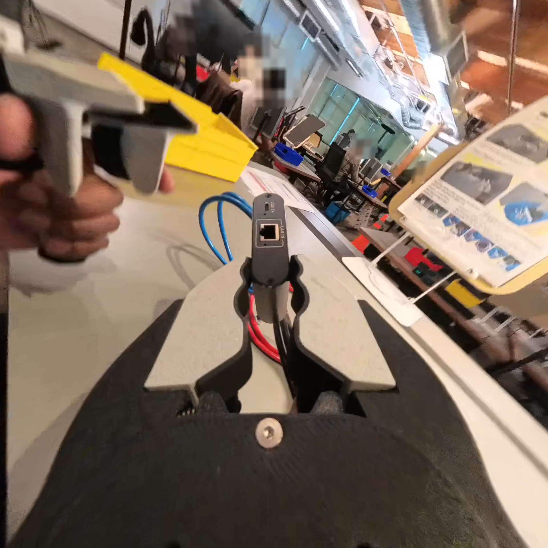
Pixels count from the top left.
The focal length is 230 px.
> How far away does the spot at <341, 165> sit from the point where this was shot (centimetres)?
375 cm, roughly.
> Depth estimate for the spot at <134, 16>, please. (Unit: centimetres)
434 cm.
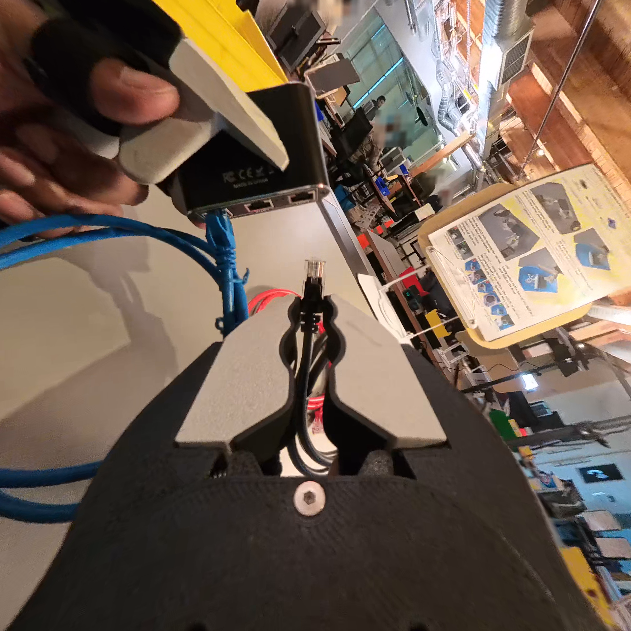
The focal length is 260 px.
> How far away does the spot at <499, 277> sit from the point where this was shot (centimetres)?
59 cm, roughly.
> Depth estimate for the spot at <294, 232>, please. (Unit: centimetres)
46 cm.
